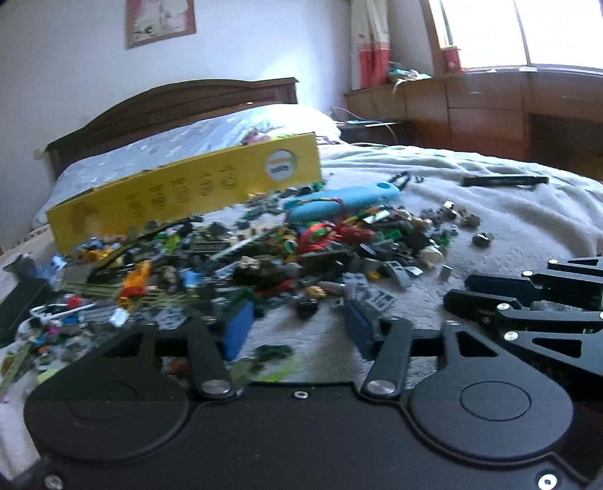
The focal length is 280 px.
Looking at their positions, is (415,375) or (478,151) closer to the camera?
(415,375)

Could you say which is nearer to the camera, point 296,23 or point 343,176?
point 343,176

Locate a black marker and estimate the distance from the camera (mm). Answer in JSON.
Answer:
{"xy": [505, 180], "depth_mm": 329}

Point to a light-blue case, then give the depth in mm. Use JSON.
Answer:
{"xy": [339, 200], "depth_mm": 275}

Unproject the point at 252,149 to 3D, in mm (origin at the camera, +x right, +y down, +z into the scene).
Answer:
(-79, -146, 445)

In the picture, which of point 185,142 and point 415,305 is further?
point 185,142

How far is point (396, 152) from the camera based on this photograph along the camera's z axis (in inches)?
28.53

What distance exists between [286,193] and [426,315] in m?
0.324

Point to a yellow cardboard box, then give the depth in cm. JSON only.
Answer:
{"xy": [181, 192], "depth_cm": 41.5}

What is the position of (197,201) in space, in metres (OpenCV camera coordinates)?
(-0.167, -0.058, 0.432)

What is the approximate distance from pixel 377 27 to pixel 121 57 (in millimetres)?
2093

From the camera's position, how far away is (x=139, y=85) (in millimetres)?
1673

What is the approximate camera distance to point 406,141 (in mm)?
1661

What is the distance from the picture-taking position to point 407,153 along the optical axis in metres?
0.682

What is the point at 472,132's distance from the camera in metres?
1.273

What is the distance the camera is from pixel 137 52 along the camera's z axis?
1.564 metres

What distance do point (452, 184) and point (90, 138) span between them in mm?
2306

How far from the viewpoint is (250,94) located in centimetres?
200.4

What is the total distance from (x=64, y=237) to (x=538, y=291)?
57.4cm

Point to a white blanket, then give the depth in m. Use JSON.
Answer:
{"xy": [515, 220], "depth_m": 0.233}

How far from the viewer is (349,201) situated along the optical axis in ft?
0.938
